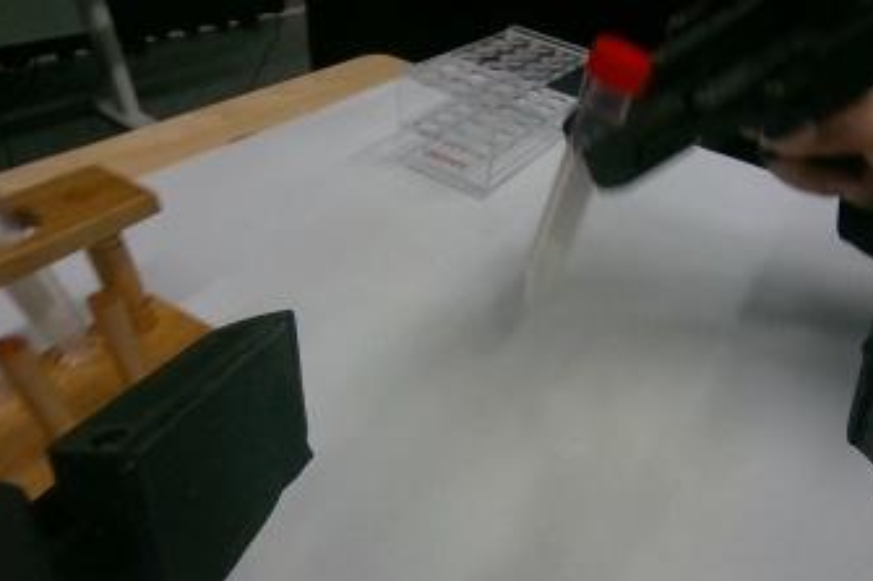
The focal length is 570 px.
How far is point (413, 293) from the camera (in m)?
0.33
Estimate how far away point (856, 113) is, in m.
0.21
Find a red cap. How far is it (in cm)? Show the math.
Location: (618, 69)
Opposite edges: (592, 51), (648, 79)
Span in pixels = √((648 - 592)² + (79 - 51)²) = 63 px
Real span ≈ 2.2 cm
Depth = focal length × real span / span in pixels = 570 × 2.2 / 63 = 19.9 cm
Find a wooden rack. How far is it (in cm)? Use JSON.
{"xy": [79, 209], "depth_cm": 20.8}
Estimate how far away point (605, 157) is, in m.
0.21
